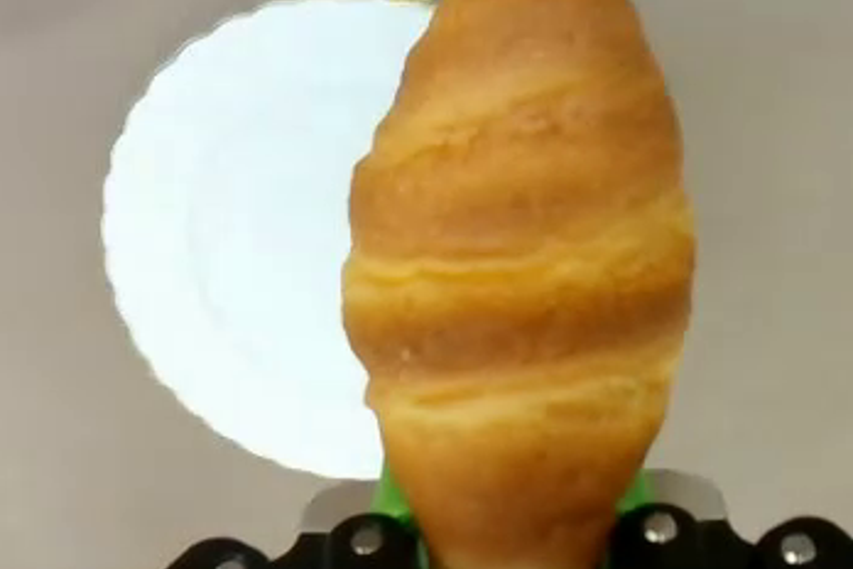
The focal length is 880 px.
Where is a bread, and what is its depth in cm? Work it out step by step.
Location: (520, 212)
Opposite edges: (343, 310), (682, 340)
Size in the image = √((682 - 343)² + (340 - 310)²) = 340 px
Actual size ≈ 4.8 cm
Distance = focal length × actual size / size in the image = 880 × 4.8 / 340 = 12.4 cm
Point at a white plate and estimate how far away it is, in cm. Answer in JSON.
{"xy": [241, 143], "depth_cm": 35.9}
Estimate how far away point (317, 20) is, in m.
0.33
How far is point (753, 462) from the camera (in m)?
0.40
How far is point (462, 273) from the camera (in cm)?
11.7
